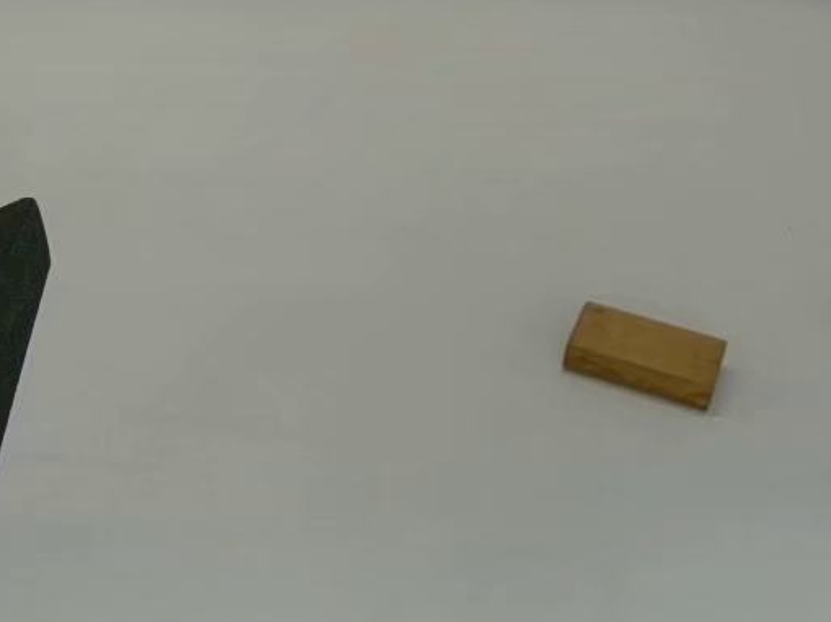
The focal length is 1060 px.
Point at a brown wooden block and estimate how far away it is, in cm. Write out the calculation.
Location: (644, 353)
Opposite edges: (572, 333), (718, 376)
Span in the image = sqrt((718 - 572)^2 + (376 - 333)^2) = 152 px
True span: about 5.8 cm
Distance = focal length * true span / span in the image = 1060 * 5.8 / 152 = 40.4 cm
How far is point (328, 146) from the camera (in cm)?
56.1
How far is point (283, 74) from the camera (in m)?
0.620
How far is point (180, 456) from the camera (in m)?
0.397
